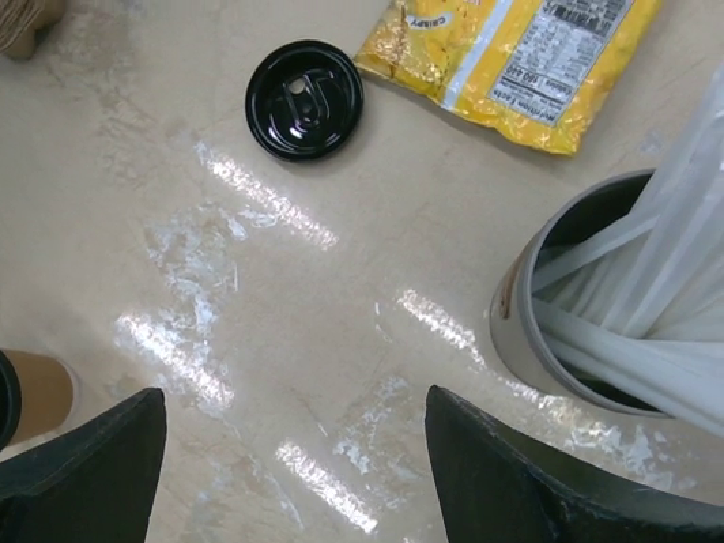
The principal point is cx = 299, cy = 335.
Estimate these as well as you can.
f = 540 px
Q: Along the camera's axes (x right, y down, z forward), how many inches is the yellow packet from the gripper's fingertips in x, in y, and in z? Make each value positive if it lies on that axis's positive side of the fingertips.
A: [6.1, -7.8, 8.1]
